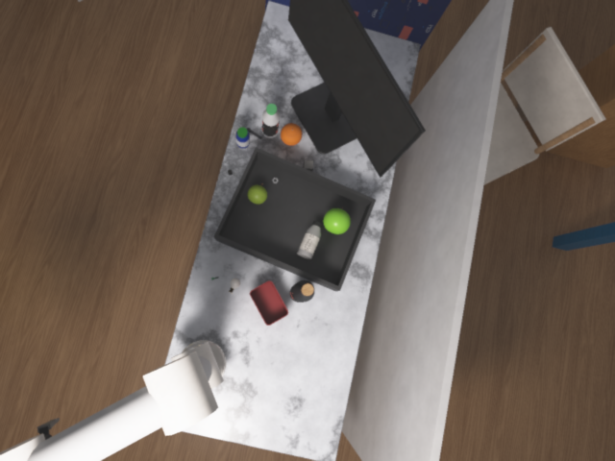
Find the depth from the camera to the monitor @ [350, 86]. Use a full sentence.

The camera is separated from the monitor @ [350, 86] by 118 cm.

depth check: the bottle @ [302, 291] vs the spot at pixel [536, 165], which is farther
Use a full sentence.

Measured from the camera, the farther of the bottle @ [302, 291] and the spot at pixel [536, 165] is the spot at pixel [536, 165].

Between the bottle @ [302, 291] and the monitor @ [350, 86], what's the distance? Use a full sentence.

Going straight from the bottle @ [302, 291] to the monitor @ [350, 86] covers 55 cm.

